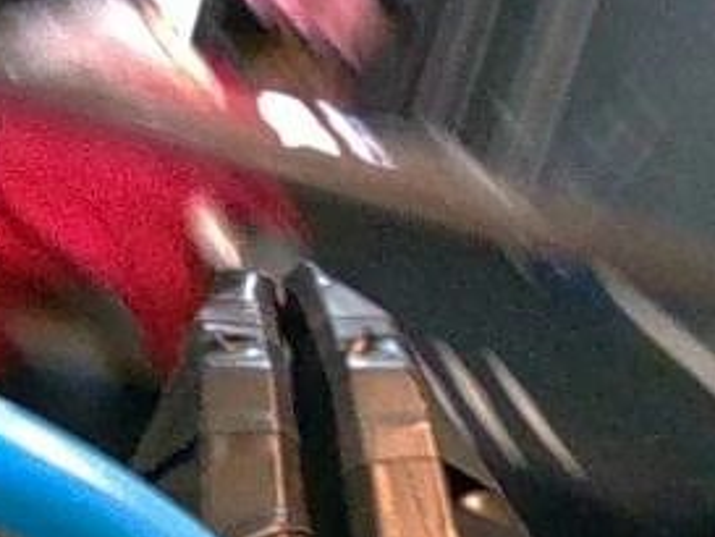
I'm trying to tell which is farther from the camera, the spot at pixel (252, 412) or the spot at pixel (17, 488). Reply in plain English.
That's the spot at pixel (252, 412).
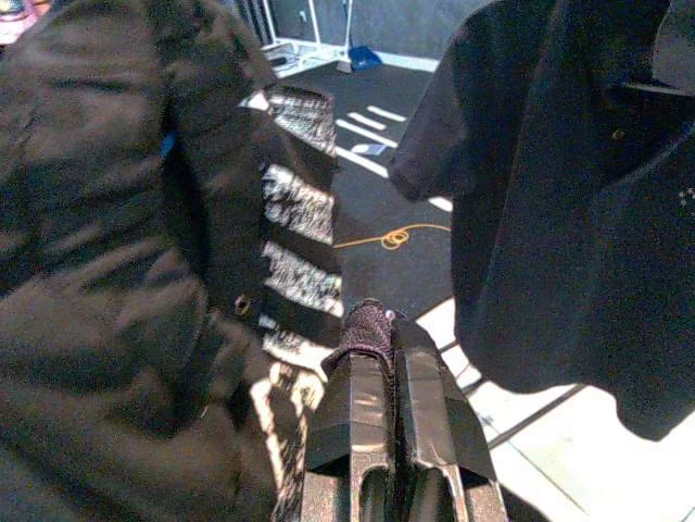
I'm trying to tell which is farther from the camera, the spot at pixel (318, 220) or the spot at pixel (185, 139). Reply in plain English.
That's the spot at pixel (318, 220).
